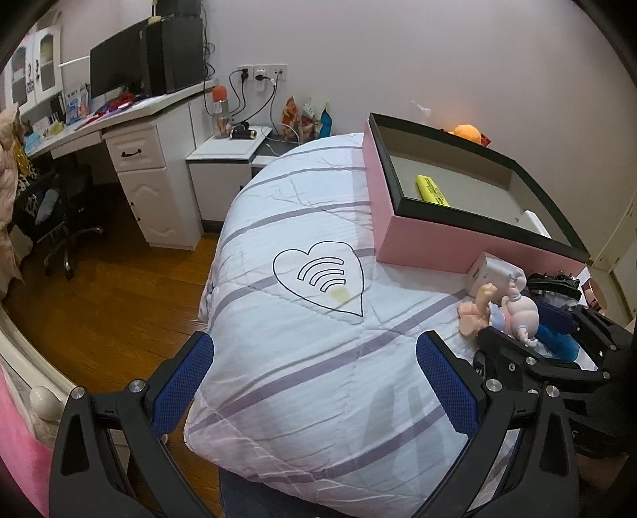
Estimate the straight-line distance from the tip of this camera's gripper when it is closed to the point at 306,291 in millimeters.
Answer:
36

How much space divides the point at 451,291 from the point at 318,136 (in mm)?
1055

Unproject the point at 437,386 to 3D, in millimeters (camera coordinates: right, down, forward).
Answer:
(51, 51, 83)

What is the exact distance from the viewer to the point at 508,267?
0.152 m

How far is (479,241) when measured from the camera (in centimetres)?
16.2

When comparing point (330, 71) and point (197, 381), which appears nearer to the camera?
point (197, 381)

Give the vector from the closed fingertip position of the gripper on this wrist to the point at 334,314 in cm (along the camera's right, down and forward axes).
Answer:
(1.4, -0.2, 2.3)

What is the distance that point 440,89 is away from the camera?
2.811ft

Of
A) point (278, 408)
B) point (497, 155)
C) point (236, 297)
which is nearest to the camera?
point (278, 408)

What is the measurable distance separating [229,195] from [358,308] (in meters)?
1.023

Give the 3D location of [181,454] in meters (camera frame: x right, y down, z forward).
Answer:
(-0.463, 0.676, 0.570)

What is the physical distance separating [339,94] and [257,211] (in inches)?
42.94

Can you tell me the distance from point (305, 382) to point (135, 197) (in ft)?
3.740

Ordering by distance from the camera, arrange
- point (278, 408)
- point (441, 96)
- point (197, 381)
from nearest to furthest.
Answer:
point (197, 381), point (278, 408), point (441, 96)

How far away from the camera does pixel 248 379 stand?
126 millimetres

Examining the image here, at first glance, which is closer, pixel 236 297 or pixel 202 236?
pixel 236 297

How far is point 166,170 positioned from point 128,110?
0.311m

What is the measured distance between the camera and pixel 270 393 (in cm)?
12.0

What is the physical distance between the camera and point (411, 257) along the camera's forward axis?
0.182 metres

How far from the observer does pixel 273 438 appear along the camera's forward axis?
104 mm

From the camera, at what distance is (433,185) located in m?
0.255

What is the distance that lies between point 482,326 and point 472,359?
2.4 centimetres

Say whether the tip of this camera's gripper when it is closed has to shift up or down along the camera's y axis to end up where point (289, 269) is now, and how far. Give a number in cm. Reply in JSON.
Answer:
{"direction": "up", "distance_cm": 2.9}

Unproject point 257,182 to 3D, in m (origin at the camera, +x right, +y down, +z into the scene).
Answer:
(-0.060, -0.087, 0.255)

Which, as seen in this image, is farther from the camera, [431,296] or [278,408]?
[431,296]

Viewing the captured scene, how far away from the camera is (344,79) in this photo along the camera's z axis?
916mm

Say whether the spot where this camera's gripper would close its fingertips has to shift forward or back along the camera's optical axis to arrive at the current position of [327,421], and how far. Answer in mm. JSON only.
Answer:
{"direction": "back", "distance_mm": 20}
